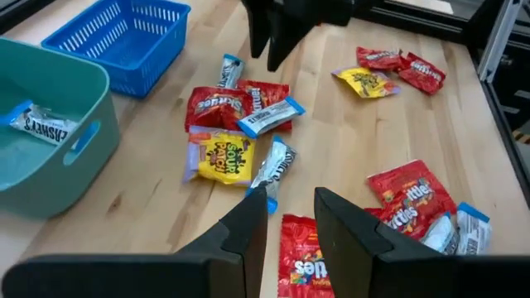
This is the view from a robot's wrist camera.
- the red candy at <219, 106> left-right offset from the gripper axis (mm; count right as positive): -66
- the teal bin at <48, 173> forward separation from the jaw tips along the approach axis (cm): 8
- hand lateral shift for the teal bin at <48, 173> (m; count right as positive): -0.17
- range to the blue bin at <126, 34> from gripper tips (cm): 41
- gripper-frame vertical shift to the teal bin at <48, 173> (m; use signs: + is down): 0.03
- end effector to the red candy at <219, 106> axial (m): 0.22
